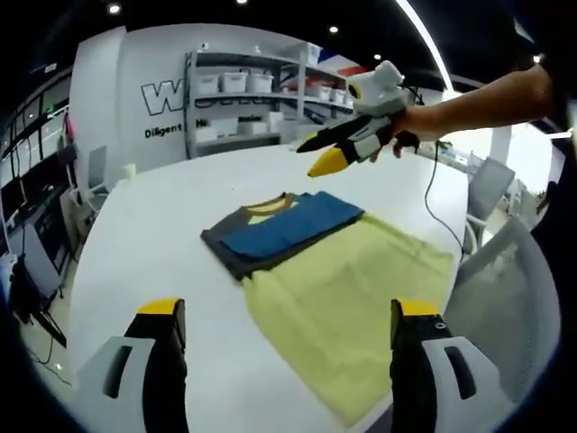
Estimate the camera's range to the point at (132, 189). Tell me briefly.
The distance from the camera to the point at (132, 189) is 566mm.
Depth estimate for the point at (356, 253), please. Tell me briefly.
The depth of the point at (356, 253) is 325mm.
How much distance lies between the point at (366, 138) and the point at (426, 117), point to point? Tell me briefly.
The point at (426, 117) lies at a distance from the point at (366, 138) of about 109mm.
